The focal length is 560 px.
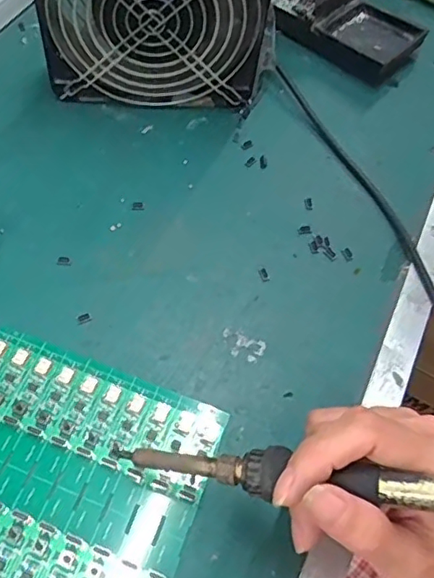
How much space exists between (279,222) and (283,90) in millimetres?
124

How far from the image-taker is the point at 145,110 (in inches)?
16.55

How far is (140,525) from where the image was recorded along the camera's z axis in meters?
0.279

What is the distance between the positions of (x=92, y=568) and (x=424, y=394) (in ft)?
2.437

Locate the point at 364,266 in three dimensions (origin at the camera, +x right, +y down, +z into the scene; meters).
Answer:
(0.095, -0.015, 0.371)

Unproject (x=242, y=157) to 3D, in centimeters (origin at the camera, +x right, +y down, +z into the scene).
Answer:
(1.8, -9.5, 40.8)

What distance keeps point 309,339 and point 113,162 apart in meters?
0.183

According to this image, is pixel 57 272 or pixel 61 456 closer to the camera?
pixel 61 456

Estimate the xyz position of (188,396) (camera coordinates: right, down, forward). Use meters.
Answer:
(-0.016, 0.059, 0.316)

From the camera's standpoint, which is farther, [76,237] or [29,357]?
[76,237]

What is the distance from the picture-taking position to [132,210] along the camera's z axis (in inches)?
14.65

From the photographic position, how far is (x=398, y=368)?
0.333m

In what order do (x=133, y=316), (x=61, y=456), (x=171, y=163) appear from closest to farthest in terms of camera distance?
(x=61, y=456) < (x=133, y=316) < (x=171, y=163)

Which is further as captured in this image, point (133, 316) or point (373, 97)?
point (373, 97)

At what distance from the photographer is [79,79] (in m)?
0.397

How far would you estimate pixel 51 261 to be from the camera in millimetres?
347

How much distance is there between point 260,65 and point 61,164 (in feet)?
0.524

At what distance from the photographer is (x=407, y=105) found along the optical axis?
0.447m

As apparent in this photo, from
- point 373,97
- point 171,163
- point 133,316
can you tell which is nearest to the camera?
point 133,316

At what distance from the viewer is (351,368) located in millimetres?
334

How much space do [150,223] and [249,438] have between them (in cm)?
15.0

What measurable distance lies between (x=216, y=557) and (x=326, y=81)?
360mm

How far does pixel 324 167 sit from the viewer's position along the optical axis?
1.344 ft
